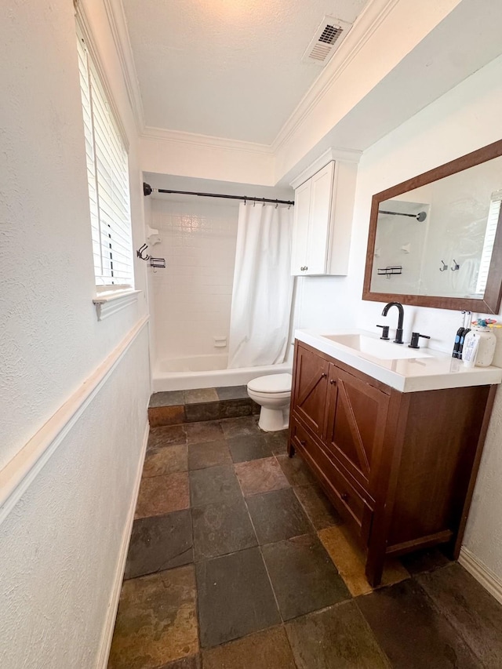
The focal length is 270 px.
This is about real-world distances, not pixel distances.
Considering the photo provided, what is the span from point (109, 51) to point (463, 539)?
2714 millimetres

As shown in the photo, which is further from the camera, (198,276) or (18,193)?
(198,276)

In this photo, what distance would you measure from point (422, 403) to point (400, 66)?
140cm

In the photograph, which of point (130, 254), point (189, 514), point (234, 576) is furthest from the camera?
point (130, 254)

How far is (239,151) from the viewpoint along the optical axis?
7.66 ft

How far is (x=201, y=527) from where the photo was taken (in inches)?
53.9

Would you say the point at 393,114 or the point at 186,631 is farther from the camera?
the point at 393,114

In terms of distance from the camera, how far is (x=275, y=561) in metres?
1.22

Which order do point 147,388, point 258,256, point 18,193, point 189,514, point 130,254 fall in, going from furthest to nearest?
1. point 258,256
2. point 147,388
3. point 130,254
4. point 189,514
5. point 18,193

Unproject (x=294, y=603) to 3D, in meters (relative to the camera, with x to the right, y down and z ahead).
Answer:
(0.17, 1.07, 1.06)

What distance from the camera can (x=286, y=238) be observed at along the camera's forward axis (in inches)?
110

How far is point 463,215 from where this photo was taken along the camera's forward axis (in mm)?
1204

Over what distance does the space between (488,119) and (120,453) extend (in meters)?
2.11

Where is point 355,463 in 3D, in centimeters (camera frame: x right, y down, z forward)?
(48, 59, 122)

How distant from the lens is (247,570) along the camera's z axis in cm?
118

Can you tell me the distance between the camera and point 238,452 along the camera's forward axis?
1.96 metres

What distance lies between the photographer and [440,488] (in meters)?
1.15

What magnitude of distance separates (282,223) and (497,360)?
2208mm

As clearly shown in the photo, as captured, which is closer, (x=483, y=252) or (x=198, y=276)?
(x=483, y=252)

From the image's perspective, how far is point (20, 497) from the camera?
42cm

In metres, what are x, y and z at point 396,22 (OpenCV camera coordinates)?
(0.61, -1.30, 1.11)

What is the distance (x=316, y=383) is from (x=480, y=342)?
762mm

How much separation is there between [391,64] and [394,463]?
65.1 inches
